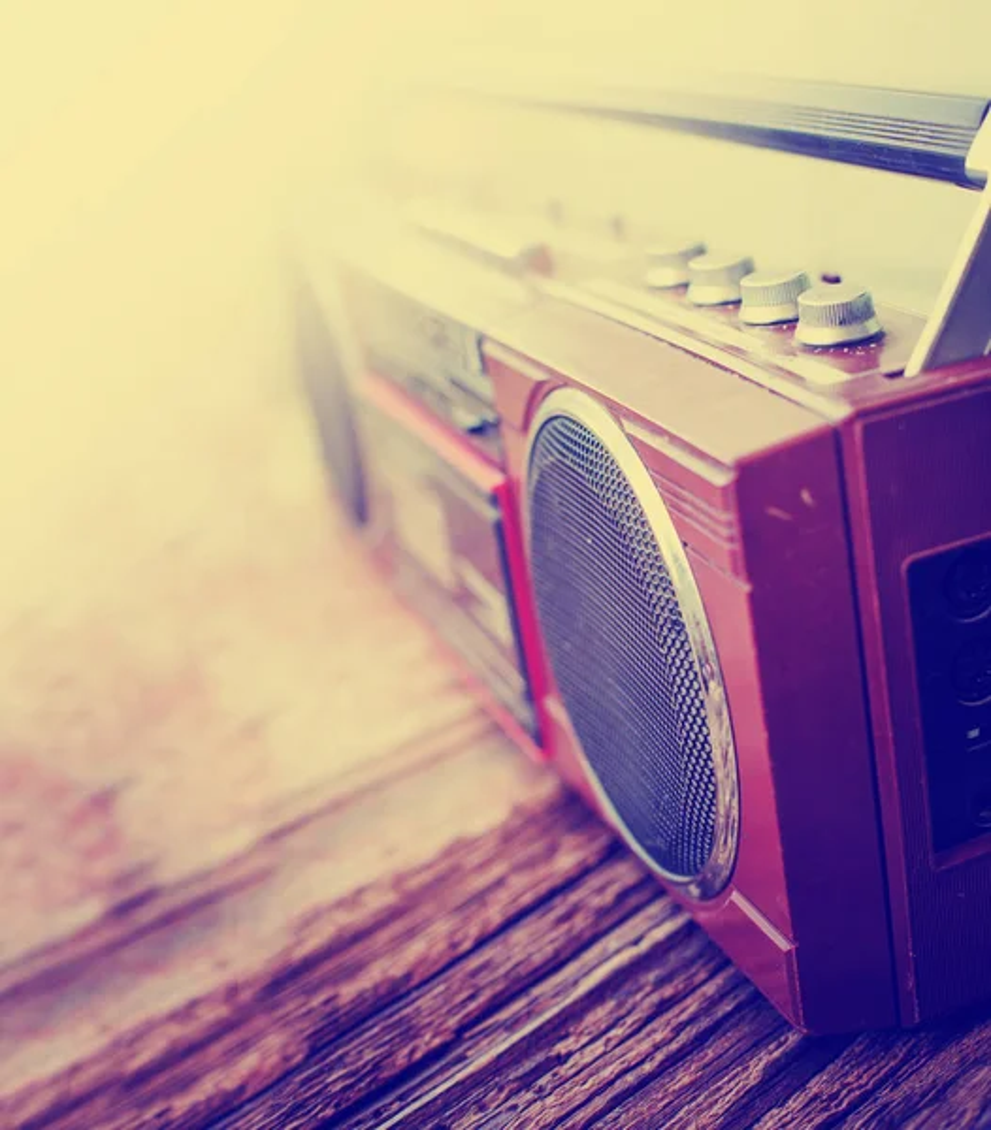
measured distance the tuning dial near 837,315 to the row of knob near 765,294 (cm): 2.5
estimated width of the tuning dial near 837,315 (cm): 1.6
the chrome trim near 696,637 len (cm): 11.6
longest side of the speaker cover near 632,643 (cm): 12.8
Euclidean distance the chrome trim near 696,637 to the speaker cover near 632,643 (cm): 3.9
